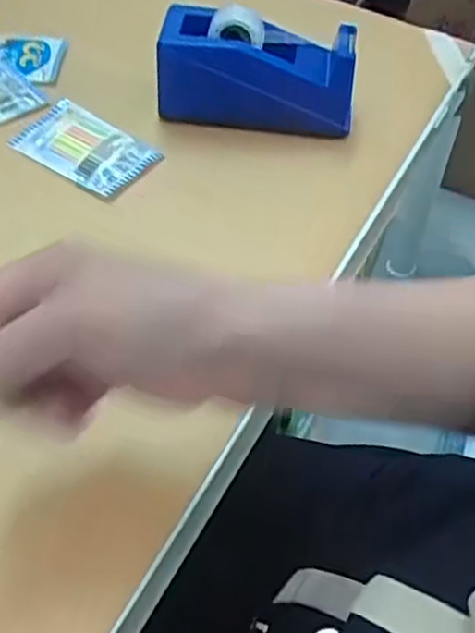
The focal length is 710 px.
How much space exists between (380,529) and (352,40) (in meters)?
0.351

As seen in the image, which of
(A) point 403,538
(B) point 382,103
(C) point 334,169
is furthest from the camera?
(B) point 382,103

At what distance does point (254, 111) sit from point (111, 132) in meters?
0.112

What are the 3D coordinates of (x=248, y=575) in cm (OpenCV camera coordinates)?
(0.7, 17.2, 47.3)

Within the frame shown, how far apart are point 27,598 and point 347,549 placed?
0.214 m

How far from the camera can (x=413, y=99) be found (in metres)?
0.738

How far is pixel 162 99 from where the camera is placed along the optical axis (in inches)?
21.96

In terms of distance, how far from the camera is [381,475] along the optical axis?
18.07 inches

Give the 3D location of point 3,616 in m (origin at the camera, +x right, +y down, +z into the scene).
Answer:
(-0.113, 0.145, 0.339)

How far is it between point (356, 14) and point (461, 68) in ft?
0.376

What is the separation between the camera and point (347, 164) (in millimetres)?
590

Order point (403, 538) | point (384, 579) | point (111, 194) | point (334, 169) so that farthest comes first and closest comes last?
point (334, 169), point (111, 194), point (403, 538), point (384, 579)

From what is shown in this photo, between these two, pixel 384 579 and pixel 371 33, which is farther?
pixel 371 33

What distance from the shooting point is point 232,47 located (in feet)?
1.710

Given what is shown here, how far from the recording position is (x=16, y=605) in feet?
1.121

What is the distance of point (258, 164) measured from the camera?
58.3 cm

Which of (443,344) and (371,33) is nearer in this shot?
(443,344)

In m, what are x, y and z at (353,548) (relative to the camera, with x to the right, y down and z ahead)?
(0.075, 0.151, 0.466)

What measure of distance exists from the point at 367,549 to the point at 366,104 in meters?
0.479

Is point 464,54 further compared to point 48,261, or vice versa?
point 464,54

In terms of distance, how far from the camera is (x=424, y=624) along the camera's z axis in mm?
305

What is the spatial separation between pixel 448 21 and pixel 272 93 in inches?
33.21

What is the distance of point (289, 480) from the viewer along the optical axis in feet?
1.544
